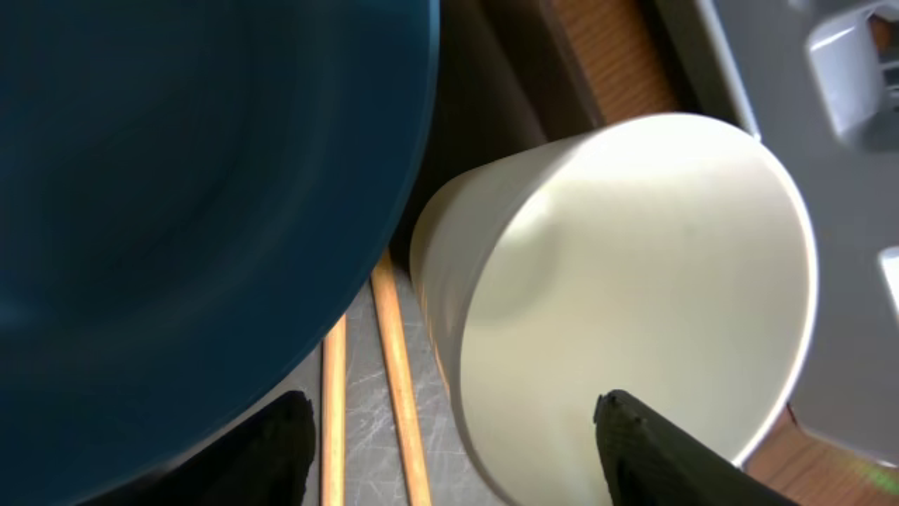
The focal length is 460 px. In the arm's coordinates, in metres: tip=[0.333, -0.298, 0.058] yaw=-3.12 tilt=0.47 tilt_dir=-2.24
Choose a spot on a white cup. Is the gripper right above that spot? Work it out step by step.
White cup: at (613, 259)
Where the gripper would land: (448, 415)
Offset right in the image ≈ 0.057 m
Offset up in the image ≈ 0.029 m
Image right, in the arm's axes = (cos(yaw), sin(yaw)) = (cos(-3.12), sin(-3.12)) = (-1.000, -0.022)
Image up, in the arm's axes = (-sin(yaw), cos(yaw)) = (0.022, -1.000)
Move = offset right × image right + offset up × image up = 0.057 × (-1.000, -0.022) + 0.029 × (0.022, -1.000) = (-0.056, -0.030) m
Goal = tip + move = (0.333, -0.298) + (-0.056, -0.030) = (0.277, -0.328) m
Distance to move = √((-0.056)² + (-0.030)²) = 0.064 m
Lined up (within 0.02 m)? 0.064 ≥ 0.02, so no
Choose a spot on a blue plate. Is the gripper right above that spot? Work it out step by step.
Blue plate: at (214, 120)
Where the gripper would land: (448, 415)
Offset right in the image ≈ -0.053 m
Offset up in the image ≈ 0.068 m
Image right, in the arm's axes = (cos(yaw), sin(yaw)) = (cos(-3.12), sin(-3.12)) = (-1.000, -0.022)
Image up, in the arm's axes = (-sin(yaw), cos(yaw)) = (0.022, -1.000)
Move = offset right × image right + offset up × image up = -0.053 × (-1.000, -0.022) + 0.068 × (0.022, -1.000) = (0.054, -0.067) m
Goal = tip + move = (0.333, -0.298) + (0.054, -0.067) = (0.387, -0.365) m
Distance to move = √(0.054² + (-0.067)²) = 0.086 m
Lined up (within 0.02 m)? 0.086 ≥ 0.02, so no
